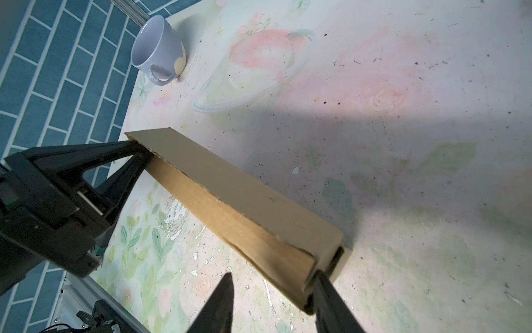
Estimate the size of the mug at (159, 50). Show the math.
True span ≈ 11.1 cm
Endpoints: (142, 71), (176, 32)
Span in pixels = √((176 - 142)² + (71 - 32)²) = 52 px
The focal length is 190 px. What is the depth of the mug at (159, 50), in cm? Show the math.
Distance = focal length · true span / span in pixels = 190 · 11.1 / 52 = 40.6 cm
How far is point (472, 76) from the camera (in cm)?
20.4
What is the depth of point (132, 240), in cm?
42.3
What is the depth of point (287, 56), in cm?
32.7
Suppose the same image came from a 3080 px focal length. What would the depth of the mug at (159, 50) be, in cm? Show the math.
Distance = focal length · true span / span in pixels = 3080 · 11.1 / 52 = 657.5 cm
